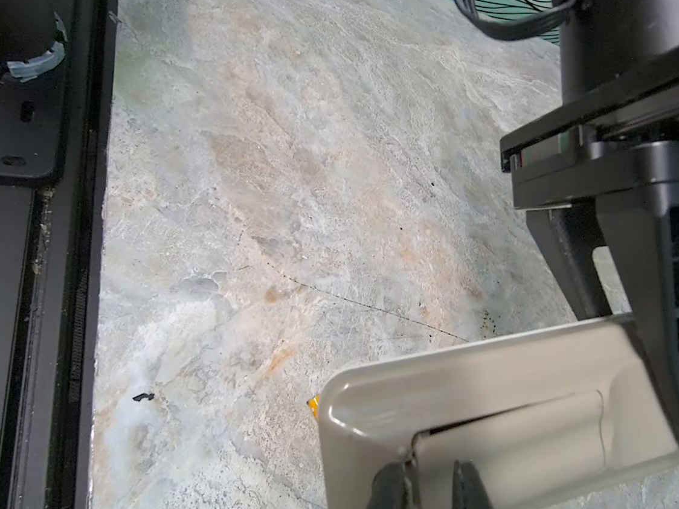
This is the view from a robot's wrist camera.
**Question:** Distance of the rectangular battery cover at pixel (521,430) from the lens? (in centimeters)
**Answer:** ~10.0 centimeters

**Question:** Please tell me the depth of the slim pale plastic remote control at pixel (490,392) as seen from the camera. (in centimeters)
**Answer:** ~10.1 centimeters

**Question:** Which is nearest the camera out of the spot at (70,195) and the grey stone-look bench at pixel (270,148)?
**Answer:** the spot at (70,195)

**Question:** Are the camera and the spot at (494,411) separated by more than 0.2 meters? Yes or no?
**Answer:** no

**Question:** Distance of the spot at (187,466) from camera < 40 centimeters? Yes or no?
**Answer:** yes

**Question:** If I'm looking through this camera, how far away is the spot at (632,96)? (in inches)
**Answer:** ~3.4 inches

